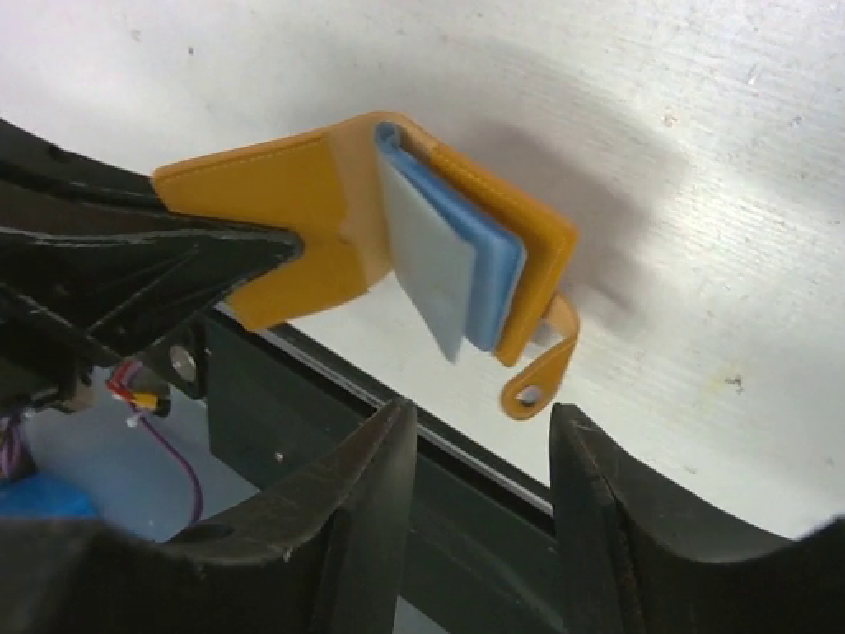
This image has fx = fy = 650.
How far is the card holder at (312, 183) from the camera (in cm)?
22.7
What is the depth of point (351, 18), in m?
0.297
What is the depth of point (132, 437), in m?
0.613
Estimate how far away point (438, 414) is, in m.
0.365
